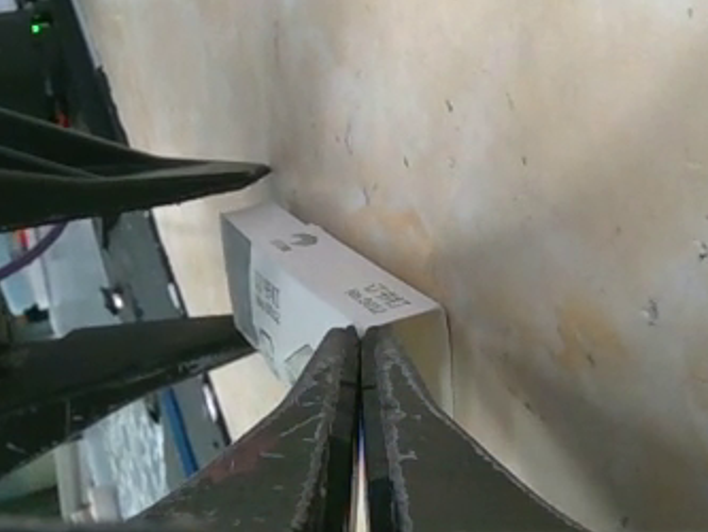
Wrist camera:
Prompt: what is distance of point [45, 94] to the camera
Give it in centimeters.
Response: 46.0 centimeters

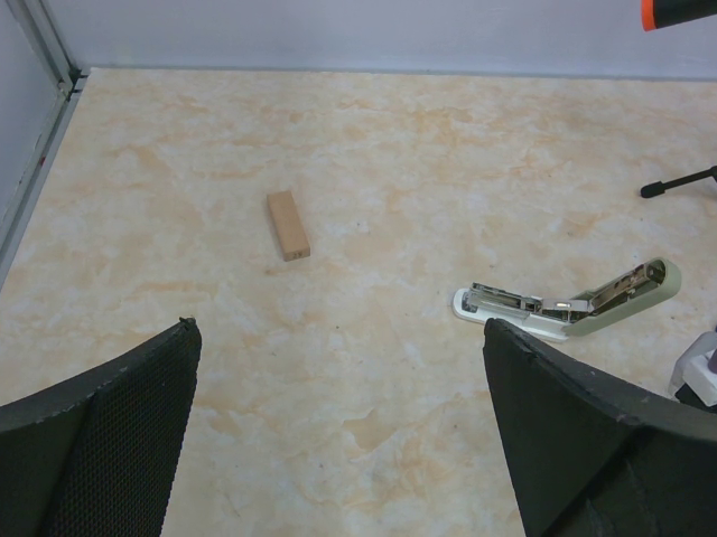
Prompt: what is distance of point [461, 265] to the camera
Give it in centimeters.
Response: 47.4 centimeters

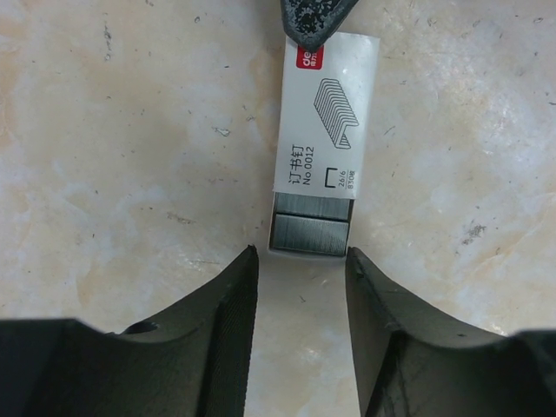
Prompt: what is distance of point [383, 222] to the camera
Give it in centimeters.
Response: 14.8 centimeters

